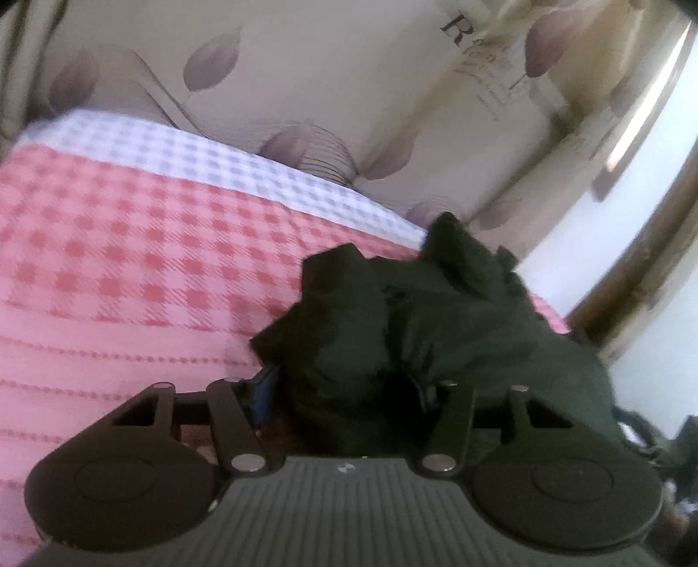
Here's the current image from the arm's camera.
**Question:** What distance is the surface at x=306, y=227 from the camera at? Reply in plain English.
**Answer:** The distance from the camera to the surface at x=306, y=227 comes out to 0.297 m.

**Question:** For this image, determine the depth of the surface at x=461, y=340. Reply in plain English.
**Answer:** The distance from the camera to the surface at x=461, y=340 is 0.167 m.

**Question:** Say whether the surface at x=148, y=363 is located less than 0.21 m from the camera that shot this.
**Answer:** Yes

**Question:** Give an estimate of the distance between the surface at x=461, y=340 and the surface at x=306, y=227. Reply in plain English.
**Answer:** A string stretched from the surface at x=461, y=340 to the surface at x=306, y=227 would measure 0.185 m.

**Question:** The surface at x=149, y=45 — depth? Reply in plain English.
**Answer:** The estimated depth of the surface at x=149, y=45 from the camera is 0.228 m.

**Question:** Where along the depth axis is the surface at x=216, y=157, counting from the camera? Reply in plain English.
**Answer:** From where the picture was taken, the surface at x=216, y=157 is about 0.294 m away.

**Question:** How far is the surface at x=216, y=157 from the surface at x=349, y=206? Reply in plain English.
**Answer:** The surface at x=216, y=157 and the surface at x=349, y=206 are 0.175 m apart.

